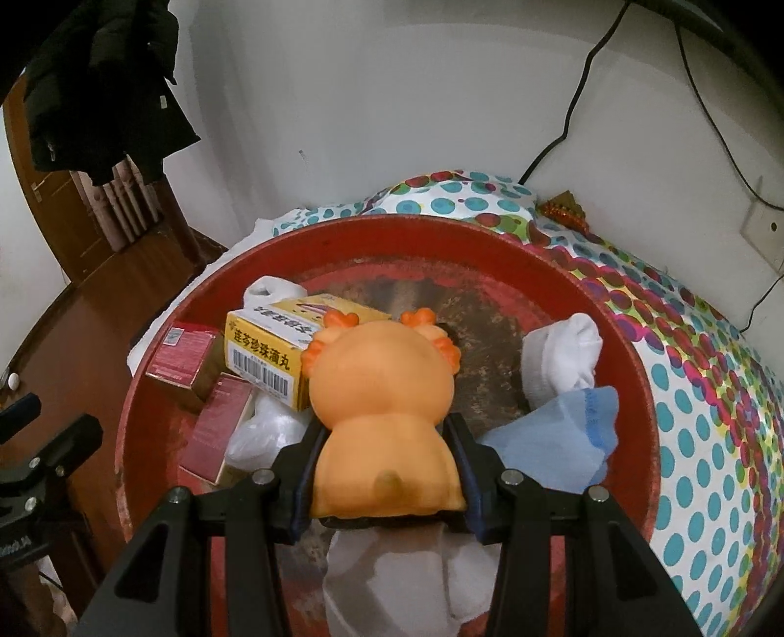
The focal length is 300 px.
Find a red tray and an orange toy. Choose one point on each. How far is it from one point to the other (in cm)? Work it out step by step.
Red tray: at (488, 286), depth ≈ 23.4 cm
Orange toy: at (382, 385), depth ≈ 9.0 cm
Gap in the image plane ≈ 10.2 cm
Depth gap = 23.4 - 9.0 = 14.4 cm
Total distance = sqrt(gap in the image plane^2 + depth gap^2) = sqrt(10.2^2 + 14.4^2) = 17.6 cm
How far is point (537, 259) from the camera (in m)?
0.201
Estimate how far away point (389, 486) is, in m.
0.071
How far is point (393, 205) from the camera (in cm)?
28.6
